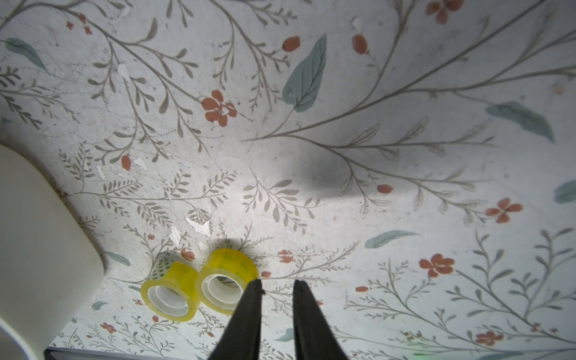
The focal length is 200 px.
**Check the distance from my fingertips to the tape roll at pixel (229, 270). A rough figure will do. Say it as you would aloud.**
Six centimetres.

